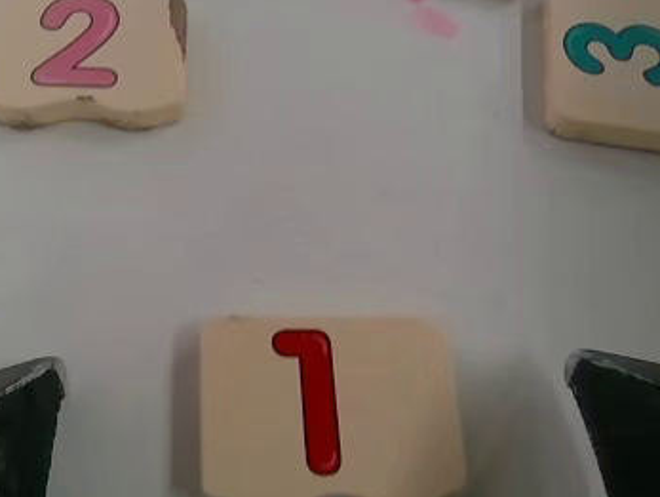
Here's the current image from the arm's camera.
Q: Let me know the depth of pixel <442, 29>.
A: 5.5 in
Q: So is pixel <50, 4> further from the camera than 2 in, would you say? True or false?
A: True
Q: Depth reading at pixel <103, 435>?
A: 3.7 in
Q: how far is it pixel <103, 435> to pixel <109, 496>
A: 0.3 in
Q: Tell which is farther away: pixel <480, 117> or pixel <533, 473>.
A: Pixel <480, 117>
